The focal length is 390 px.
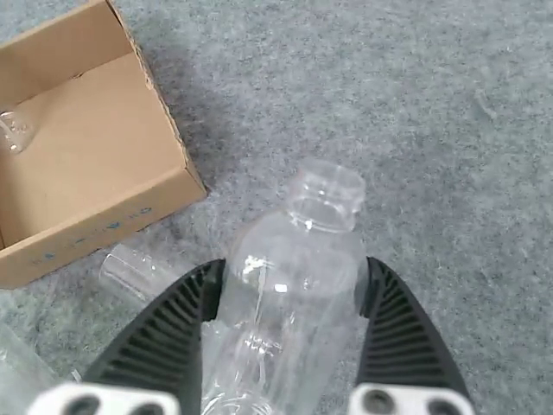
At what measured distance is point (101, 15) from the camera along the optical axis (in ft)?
0.95

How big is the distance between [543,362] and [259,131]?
0.23 metres

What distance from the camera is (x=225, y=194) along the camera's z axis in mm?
278

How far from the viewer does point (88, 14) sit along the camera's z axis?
0.935 ft

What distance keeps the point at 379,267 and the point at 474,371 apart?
155 millimetres

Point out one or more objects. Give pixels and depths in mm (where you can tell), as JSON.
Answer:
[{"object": "carpet", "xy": [432, 104], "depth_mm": 276}, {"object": "cardboard box", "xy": [87, 156], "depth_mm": 304}, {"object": "bottle", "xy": [298, 243]}]

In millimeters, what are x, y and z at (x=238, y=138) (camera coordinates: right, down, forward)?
(-25, -49, 291)

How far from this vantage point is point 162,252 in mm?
277

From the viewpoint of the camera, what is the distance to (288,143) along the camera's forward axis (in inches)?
11.20

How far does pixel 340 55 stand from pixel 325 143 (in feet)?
0.24

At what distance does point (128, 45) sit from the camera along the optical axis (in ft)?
1.05

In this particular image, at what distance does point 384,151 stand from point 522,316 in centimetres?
13.0

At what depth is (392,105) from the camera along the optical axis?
0.919 ft

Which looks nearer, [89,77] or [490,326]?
[490,326]

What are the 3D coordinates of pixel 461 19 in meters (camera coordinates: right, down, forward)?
(0.139, -0.137, 0.290)

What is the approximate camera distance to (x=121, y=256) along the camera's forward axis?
0.925 feet
